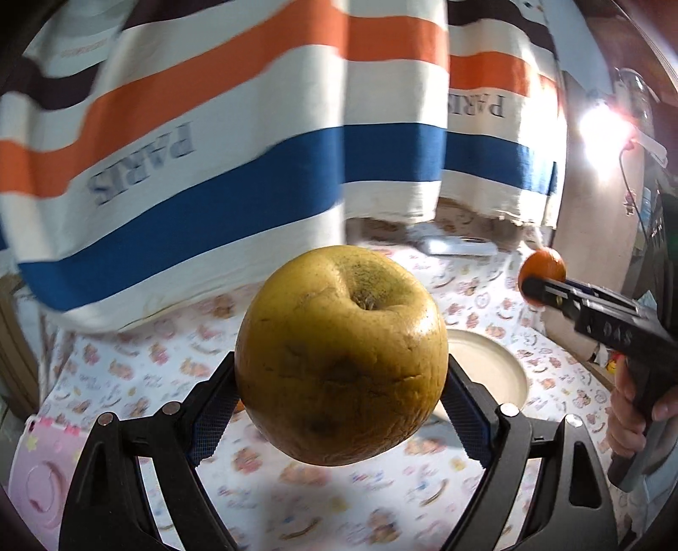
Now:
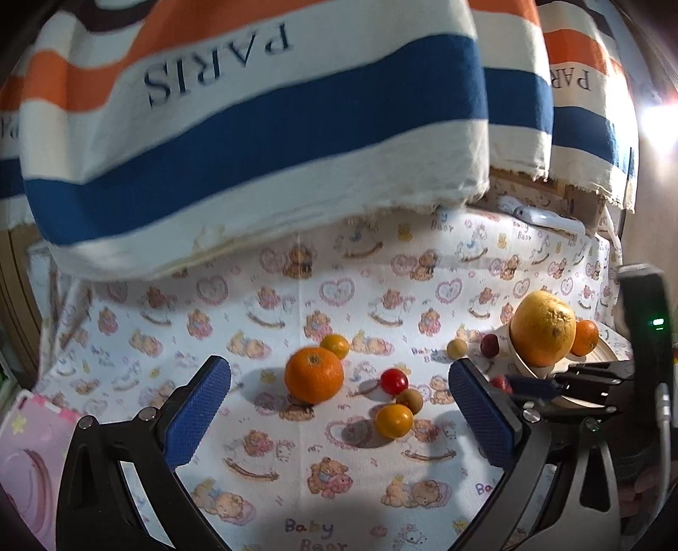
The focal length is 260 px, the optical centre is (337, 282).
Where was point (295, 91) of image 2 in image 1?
[196, 192]
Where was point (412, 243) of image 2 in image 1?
hidden
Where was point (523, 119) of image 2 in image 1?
[402, 173]
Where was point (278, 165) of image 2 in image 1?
[191, 252]
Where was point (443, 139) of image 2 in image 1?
[292, 235]
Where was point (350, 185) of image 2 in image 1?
[239, 264]
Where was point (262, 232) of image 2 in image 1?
[187, 298]
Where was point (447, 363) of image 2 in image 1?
hidden
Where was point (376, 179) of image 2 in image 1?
[255, 260]
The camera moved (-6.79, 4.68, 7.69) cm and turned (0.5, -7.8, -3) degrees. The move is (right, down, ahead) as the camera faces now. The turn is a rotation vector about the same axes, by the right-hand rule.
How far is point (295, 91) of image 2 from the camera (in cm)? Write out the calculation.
Same point in image 1: (196, 192)
Lens distortion: too large to triangulate
Depth ≈ 14.5 cm
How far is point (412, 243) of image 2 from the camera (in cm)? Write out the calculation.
Same point in image 1: hidden, so can't triangulate
Depth ≈ 25.3 cm
